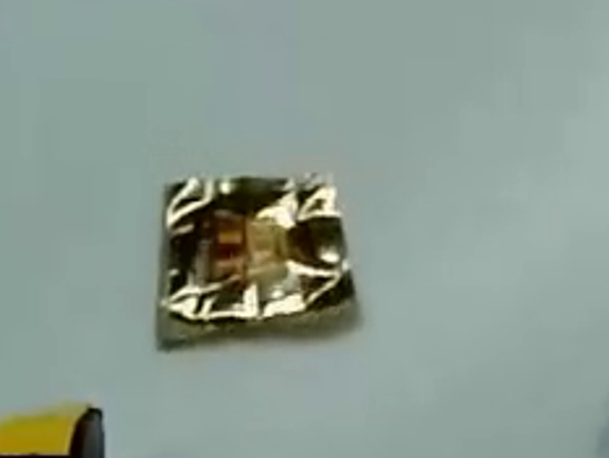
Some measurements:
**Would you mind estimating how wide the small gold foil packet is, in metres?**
Something like 0.061 m.

